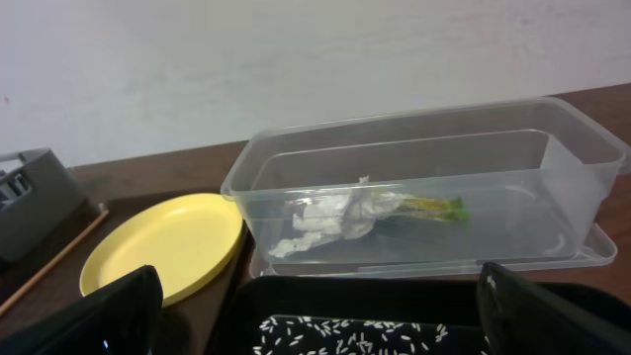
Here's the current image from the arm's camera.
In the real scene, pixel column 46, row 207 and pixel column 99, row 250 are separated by 0.19 m, point to point.
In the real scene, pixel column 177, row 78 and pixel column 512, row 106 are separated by 0.54 m, point to point.
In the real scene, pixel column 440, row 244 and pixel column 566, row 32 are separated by 0.45 m, point to point.
